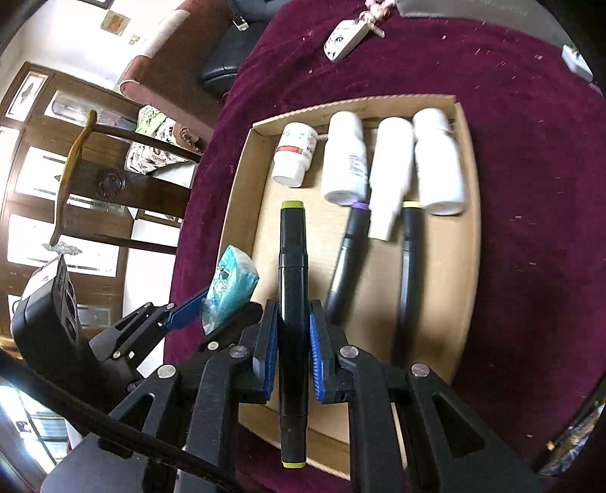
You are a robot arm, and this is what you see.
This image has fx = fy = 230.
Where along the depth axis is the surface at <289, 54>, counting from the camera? Somewhere near 256mm.
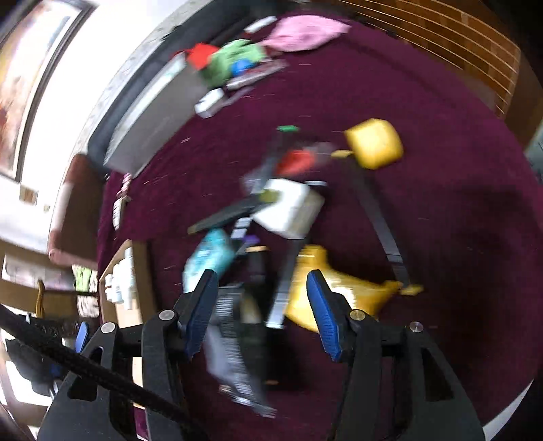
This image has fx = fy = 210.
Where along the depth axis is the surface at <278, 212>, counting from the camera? Somewhere near 181mm.
